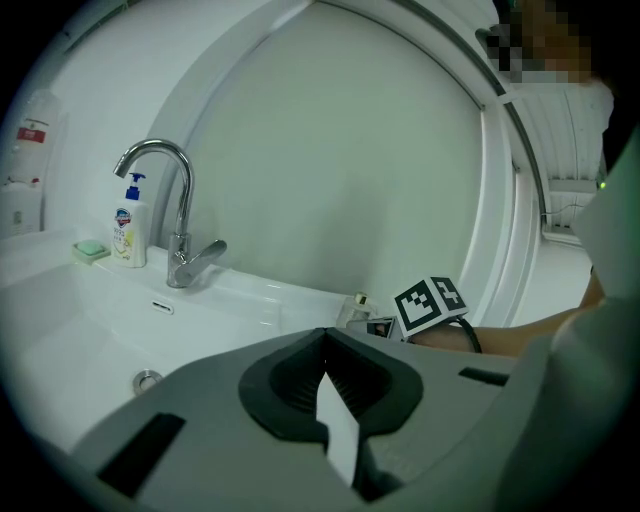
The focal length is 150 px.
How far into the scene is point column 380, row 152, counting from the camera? It's about 51.3 centimeters away.
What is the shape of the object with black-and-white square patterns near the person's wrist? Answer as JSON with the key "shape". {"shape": "cube"}
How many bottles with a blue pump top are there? There is one bottle with a blue pump top.
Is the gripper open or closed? The gripper looks closed, with its black fingertips together.
